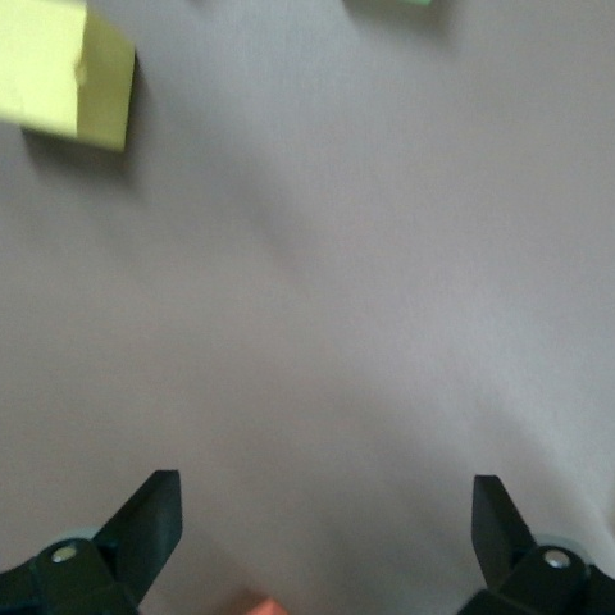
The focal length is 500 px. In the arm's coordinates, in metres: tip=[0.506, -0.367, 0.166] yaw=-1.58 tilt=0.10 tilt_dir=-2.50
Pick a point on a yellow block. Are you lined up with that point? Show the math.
Yellow block: pixel (40, 64)
Where the gripper would land: (327, 363)
Gap right in the picture ≈ -0.134 m
Gap up in the picture ≈ 0.172 m
Picture right, in the arm's axes = (cos(yaw), sin(yaw)) = (cos(-1.58), sin(-1.58)) = (-0.009, -1.000)
Picture up, in the arm's axes = (-sin(yaw), cos(yaw)) = (1.000, -0.009)
Move = gap right * picture right + gap up * picture up = -0.134 * (-0.009, -1.000) + 0.172 * (1.000, -0.009) = (0.173, 0.132) m
Goal = tip + move = (0.506, -0.367) + (0.173, 0.132) = (0.679, -0.235) m
Length of the move = sqrt(0.173^2 + 0.132^2) = 0.218 m
Lined up (within 0.02 m)? 0.218 >= 0.02, so no
